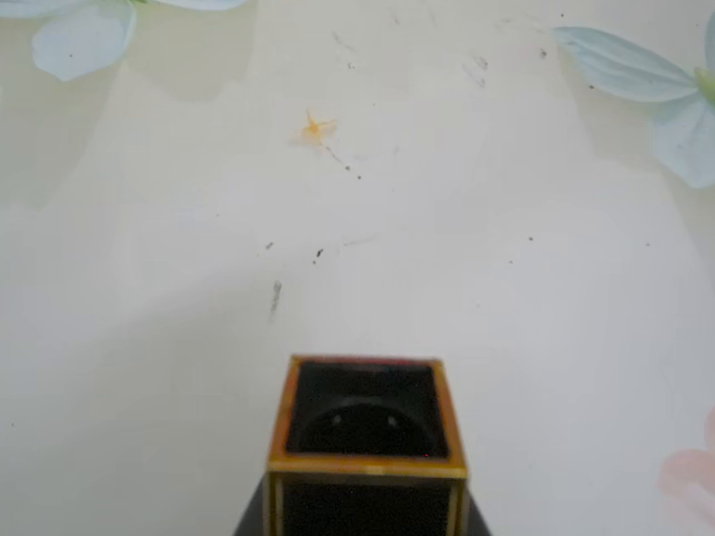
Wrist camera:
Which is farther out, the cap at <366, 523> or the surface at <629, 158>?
the surface at <629, 158>
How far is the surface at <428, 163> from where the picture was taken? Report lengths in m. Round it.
around 0.19 metres
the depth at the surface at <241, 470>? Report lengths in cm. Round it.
around 14 centimetres
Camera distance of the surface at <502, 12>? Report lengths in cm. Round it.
around 23 centimetres
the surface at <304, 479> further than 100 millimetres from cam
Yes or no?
no
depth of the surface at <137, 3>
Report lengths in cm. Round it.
around 21 centimetres
